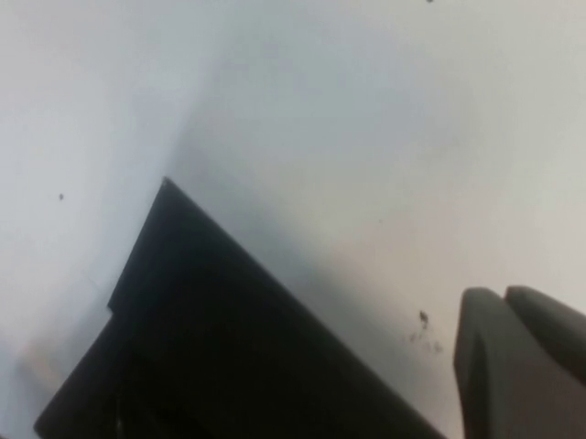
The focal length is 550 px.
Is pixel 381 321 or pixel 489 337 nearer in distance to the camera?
pixel 489 337

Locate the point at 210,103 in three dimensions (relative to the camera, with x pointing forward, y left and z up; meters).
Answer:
(0.296, 0.043, 0.068)

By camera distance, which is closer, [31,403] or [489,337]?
[489,337]

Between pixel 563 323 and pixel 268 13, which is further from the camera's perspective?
pixel 268 13

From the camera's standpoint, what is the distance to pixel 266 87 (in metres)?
0.285

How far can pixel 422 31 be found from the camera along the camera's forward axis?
0.250m

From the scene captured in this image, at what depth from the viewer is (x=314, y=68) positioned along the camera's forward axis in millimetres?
275

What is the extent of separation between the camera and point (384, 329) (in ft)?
0.795

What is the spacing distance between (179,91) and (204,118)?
0.077ft

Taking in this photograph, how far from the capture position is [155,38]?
0.311 metres

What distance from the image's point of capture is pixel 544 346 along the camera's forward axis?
0.093 m

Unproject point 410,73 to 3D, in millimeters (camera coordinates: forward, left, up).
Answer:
(253, -54, 72)

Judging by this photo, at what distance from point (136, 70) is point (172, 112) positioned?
3.6 centimetres

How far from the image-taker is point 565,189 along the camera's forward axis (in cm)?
22.0

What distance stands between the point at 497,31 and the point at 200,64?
0.149 metres

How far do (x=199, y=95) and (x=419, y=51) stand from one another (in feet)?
0.387

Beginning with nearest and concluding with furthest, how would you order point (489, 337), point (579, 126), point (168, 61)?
1. point (489, 337)
2. point (579, 126)
3. point (168, 61)

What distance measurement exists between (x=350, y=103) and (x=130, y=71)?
13.3 centimetres

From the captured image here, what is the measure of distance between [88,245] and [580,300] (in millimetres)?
239

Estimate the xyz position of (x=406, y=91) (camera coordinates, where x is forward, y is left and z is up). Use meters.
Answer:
(0.253, -0.052, 0.063)

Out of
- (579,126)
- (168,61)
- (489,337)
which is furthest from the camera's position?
(168,61)

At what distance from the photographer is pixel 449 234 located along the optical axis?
23.7 cm

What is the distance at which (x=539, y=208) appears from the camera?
22.4 cm
